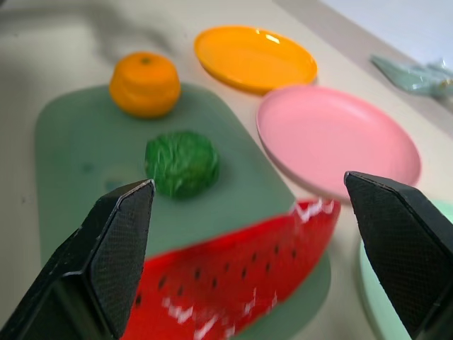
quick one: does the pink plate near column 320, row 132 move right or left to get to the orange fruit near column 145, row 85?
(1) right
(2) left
2

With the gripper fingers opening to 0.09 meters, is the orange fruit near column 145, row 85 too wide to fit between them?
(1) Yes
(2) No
2

